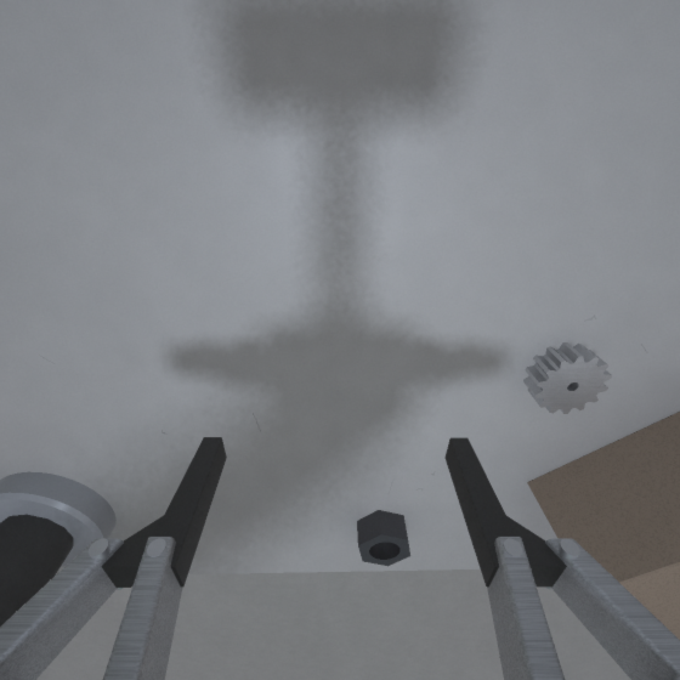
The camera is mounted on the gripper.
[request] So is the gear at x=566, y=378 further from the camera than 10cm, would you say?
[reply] Yep
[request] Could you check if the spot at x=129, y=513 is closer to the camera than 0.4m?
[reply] Yep
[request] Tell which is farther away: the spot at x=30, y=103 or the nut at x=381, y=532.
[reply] nut at x=381, y=532
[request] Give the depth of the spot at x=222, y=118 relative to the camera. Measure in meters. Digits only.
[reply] 0.146
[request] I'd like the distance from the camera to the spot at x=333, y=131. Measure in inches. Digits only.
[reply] 5.9
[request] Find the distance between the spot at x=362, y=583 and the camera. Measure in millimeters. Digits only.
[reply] 1895
